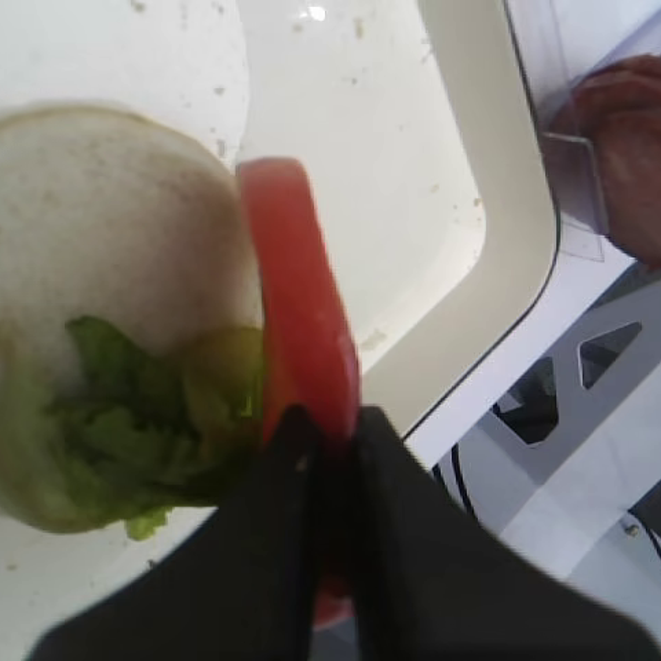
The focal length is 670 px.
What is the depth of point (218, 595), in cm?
6.3
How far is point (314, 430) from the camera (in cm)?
10.6
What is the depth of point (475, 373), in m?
0.27
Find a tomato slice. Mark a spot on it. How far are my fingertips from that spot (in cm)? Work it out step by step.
Where the fingertips would meet: at (336, 454), depth ~ 12.1 cm
Tomato slice: at (311, 364), depth ~ 10.8 cm
Ahead = object depth - fingertip depth = 10.8 - 12.1 = -1.3 cm
Right of the fingertips ~ -0.4 cm
Down from the fingertips ~ -1.7 cm
Total distance = sqrt(ahead**2 + right**2 + down**2) = sqrt((-1.3)**2 + (-0.4)**2 + (-1.7)**2) = 2.2 cm
